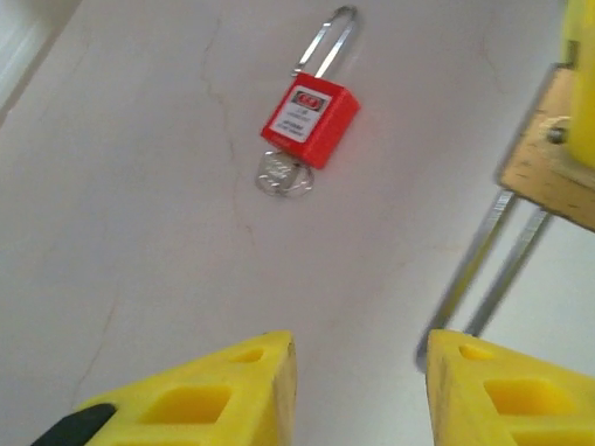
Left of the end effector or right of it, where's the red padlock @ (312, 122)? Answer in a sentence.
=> To grasp the red padlock @ (312, 122), the jaws have to slide left.
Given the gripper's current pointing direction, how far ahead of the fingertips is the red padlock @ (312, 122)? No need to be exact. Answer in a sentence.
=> The forward offset of the red padlock @ (312, 122) from the gripper's fingertips along the tool axis is 17 centimetres.
